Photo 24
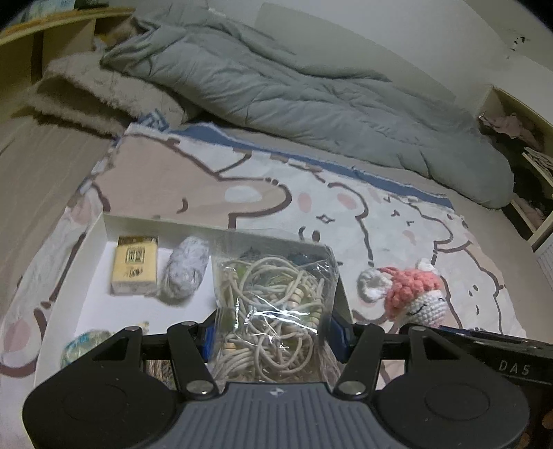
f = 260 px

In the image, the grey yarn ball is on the left.
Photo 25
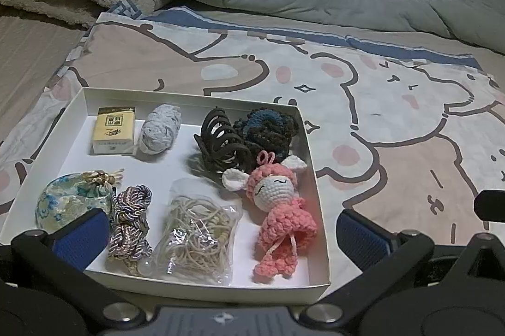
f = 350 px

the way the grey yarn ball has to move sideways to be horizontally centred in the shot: right.
